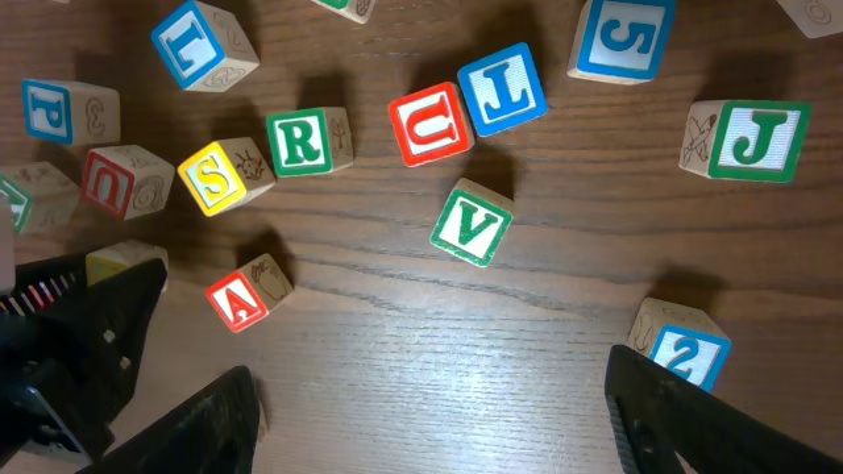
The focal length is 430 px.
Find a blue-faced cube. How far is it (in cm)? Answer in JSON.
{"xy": [625, 25], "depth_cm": 16.0}
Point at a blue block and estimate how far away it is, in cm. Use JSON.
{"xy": [186, 41], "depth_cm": 19.8}
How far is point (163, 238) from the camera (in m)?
0.268
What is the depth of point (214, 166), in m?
0.213
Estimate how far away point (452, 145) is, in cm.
18.6
